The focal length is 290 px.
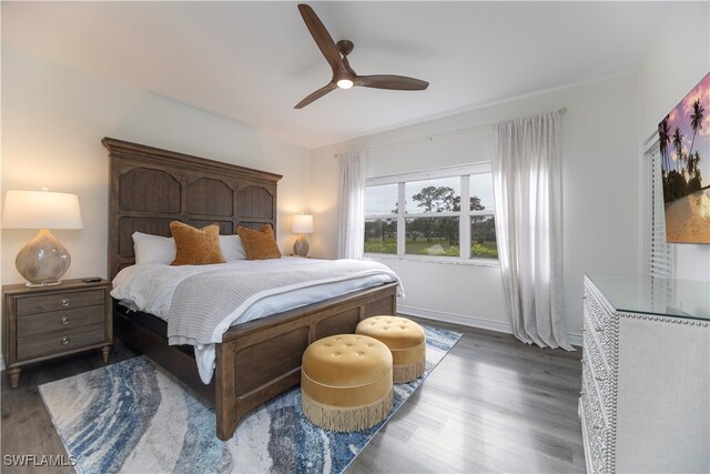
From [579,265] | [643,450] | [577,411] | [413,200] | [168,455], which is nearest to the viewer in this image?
[643,450]

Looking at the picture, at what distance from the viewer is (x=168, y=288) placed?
205 centimetres

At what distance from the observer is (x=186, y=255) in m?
2.81

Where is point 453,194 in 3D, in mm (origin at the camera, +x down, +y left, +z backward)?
(-552, -1286, -3773)

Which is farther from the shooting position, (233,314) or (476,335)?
(476,335)

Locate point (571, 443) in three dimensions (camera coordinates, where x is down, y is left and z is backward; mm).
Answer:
(1127, -1185, -1573)

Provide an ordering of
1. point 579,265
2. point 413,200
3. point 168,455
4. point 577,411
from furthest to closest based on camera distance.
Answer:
point 413,200 > point 579,265 > point 577,411 > point 168,455

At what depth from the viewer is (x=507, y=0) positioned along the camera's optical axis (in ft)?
6.11

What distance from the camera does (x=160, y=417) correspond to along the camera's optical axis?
174cm

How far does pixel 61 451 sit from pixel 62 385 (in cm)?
87

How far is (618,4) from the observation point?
1.89 m

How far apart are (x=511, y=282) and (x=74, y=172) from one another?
450 cm

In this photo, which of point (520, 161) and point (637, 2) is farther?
point (520, 161)

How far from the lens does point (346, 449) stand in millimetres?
1518

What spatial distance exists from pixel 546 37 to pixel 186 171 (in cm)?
372

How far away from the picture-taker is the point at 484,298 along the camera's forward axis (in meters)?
3.44

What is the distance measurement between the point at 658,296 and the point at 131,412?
9.12ft

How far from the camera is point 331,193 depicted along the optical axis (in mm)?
4781

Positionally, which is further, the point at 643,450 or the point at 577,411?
the point at 577,411

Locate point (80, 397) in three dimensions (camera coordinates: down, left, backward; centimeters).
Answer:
(109, 185, -194)

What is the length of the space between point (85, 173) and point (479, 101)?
164 inches

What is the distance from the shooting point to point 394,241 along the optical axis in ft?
14.1

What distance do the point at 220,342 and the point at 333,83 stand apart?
77.6 inches
